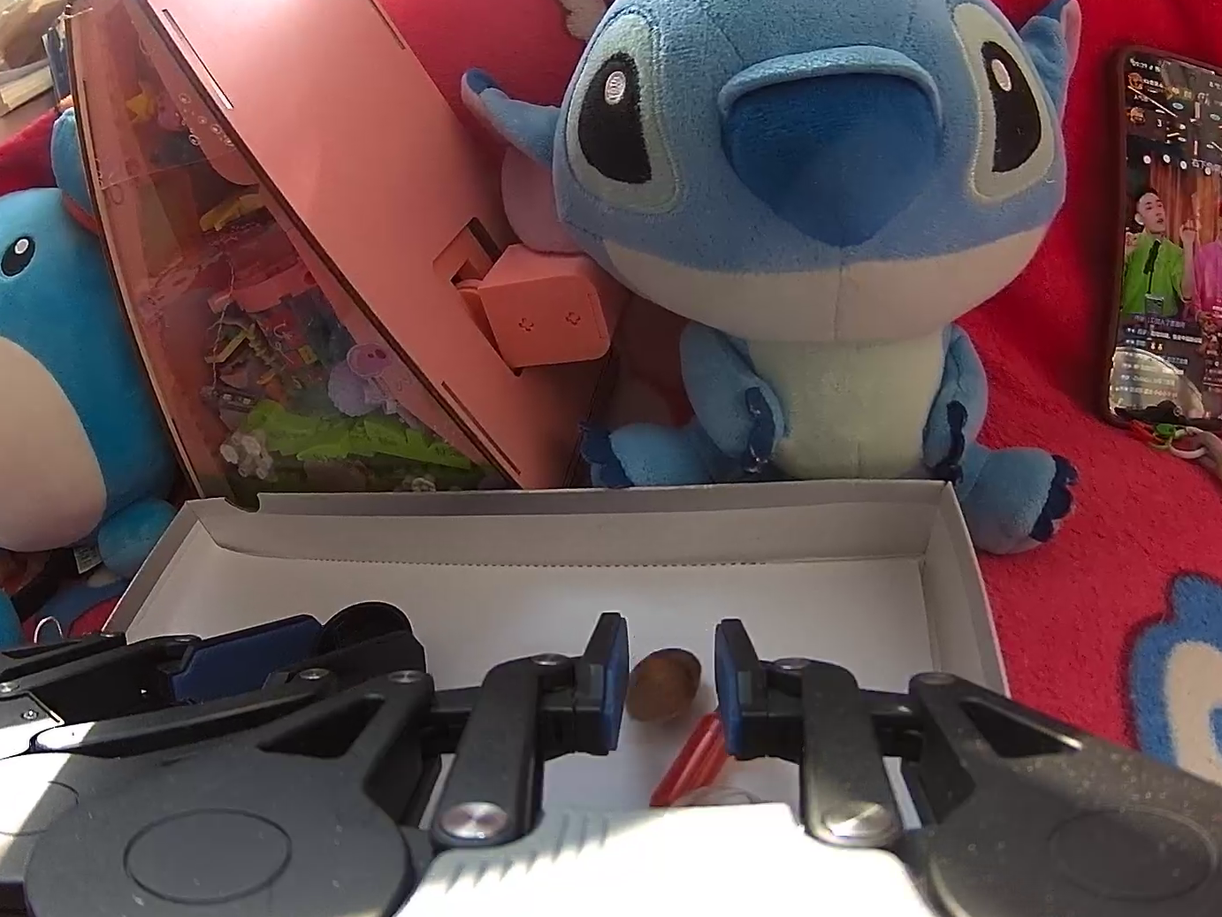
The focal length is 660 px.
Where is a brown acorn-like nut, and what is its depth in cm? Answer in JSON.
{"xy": [665, 681], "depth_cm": 16.8}
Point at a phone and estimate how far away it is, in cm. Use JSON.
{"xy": [1190, 138], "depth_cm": 17.7}
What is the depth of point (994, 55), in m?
0.12
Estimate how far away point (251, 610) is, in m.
0.22
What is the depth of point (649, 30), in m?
0.13
